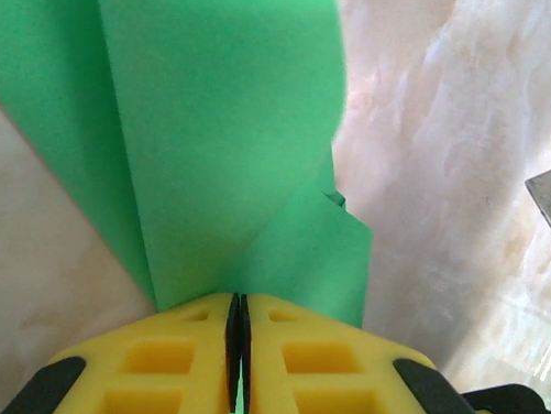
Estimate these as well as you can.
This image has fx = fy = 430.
How far do I need to slide sideways to line up with the thin bright green paper sheet at (182, 46)? Around 1.0 cm to the left.
